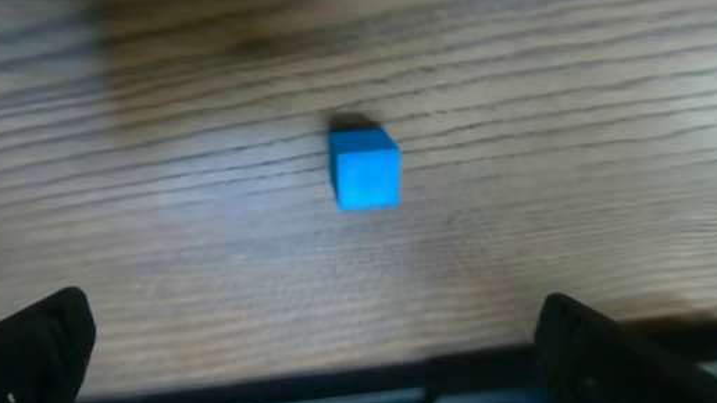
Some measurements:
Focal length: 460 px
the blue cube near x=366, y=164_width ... 29mm
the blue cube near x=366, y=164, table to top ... 26mm
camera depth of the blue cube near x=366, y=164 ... 187mm
